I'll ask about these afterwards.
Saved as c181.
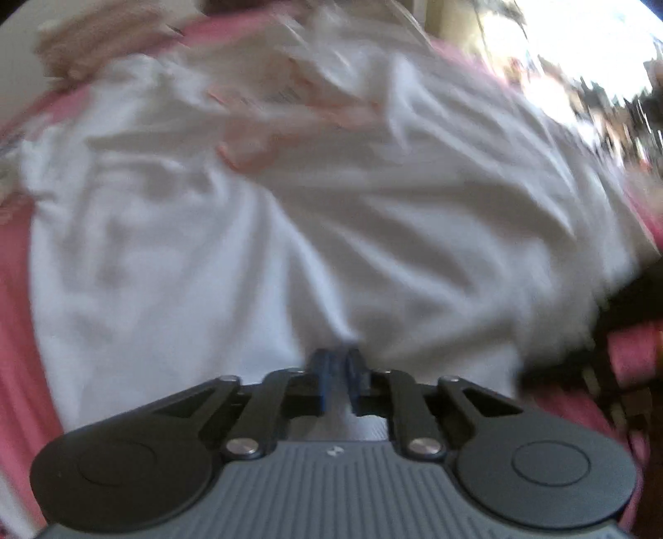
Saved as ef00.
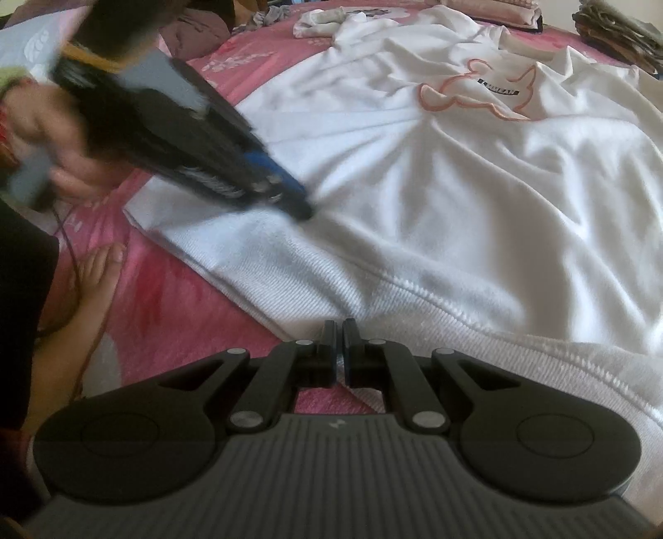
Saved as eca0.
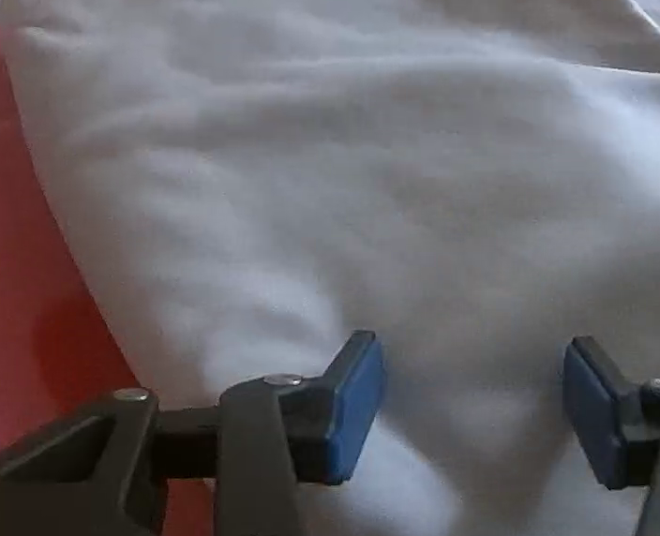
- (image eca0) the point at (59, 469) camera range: 3.4 inches
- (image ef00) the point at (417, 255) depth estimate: 6.3 inches
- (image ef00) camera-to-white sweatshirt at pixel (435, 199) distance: 7.4 inches
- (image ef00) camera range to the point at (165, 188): 10.6 inches
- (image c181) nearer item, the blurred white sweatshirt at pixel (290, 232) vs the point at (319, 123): The blurred white sweatshirt at pixel (290, 232)
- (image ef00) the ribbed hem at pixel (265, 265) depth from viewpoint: 7.3 inches
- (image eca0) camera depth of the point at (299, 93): 8.5 inches
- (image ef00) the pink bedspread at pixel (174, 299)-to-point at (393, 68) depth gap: 5.5 inches
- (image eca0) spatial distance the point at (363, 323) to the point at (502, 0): 6.5 inches
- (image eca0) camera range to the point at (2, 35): 9.2 inches
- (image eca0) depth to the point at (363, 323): 6.7 inches
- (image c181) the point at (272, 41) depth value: 11.9 inches
